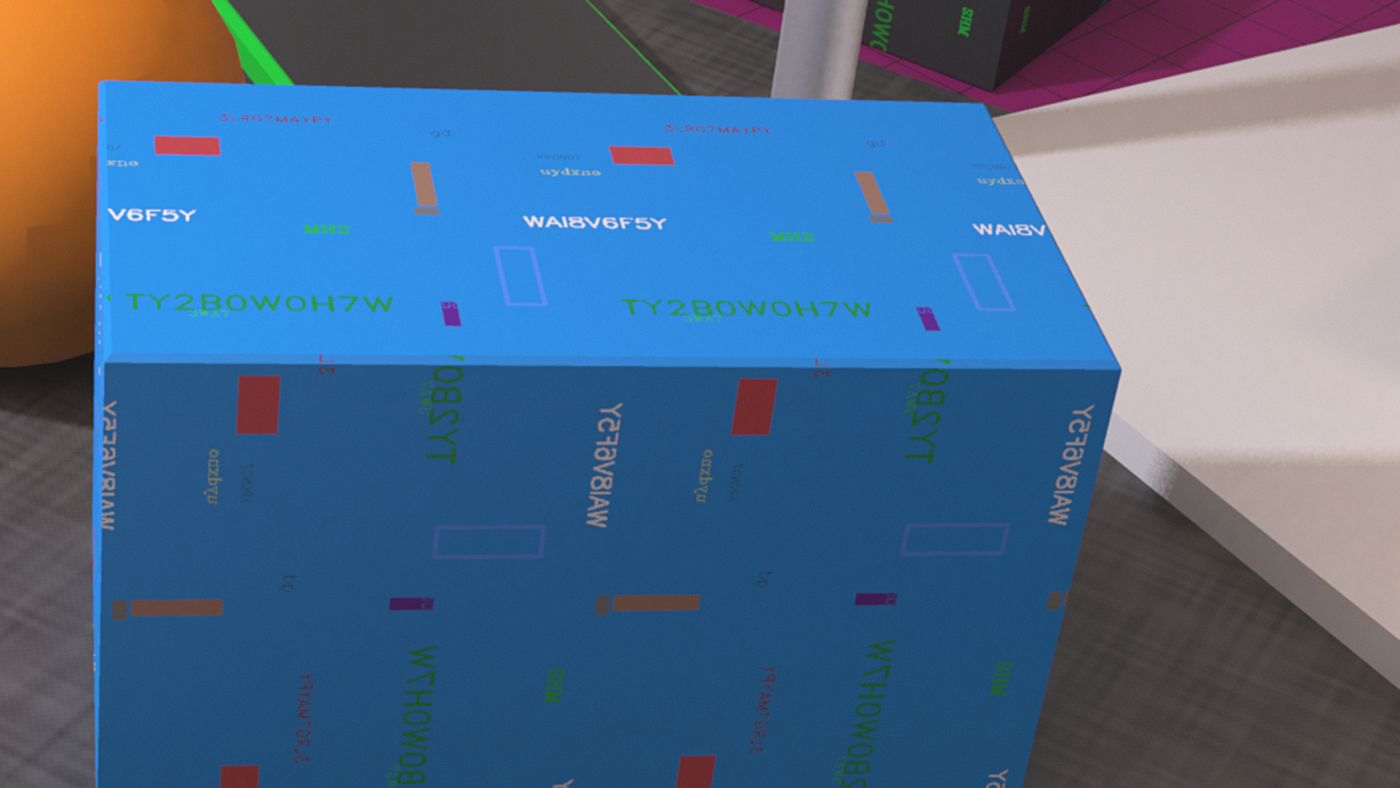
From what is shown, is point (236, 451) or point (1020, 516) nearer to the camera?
point (236, 451)

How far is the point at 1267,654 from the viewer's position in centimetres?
43.5

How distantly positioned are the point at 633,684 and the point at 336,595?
0.040 meters

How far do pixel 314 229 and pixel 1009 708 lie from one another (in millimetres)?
108

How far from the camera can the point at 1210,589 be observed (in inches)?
17.60

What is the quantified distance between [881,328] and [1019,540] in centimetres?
3.4

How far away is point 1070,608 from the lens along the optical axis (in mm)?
439

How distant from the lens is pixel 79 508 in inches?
16.91

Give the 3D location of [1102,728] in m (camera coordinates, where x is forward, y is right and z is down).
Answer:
(0.416, 0.056, 0.047)

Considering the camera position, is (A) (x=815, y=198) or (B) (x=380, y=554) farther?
(A) (x=815, y=198)

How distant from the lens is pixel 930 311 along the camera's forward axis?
36.2 cm

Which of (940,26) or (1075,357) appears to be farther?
(940,26)

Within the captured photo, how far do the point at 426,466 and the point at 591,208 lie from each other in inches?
1.73

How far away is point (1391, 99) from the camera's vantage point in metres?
0.577

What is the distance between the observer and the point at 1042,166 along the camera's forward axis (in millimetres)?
536

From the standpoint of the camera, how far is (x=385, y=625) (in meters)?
0.360

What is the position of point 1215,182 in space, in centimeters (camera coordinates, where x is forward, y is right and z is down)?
(53.9, 9.3, -3.8)
